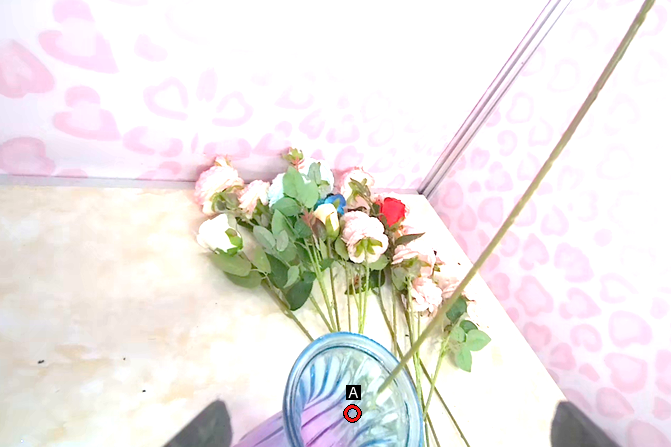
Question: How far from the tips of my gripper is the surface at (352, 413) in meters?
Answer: 0.200

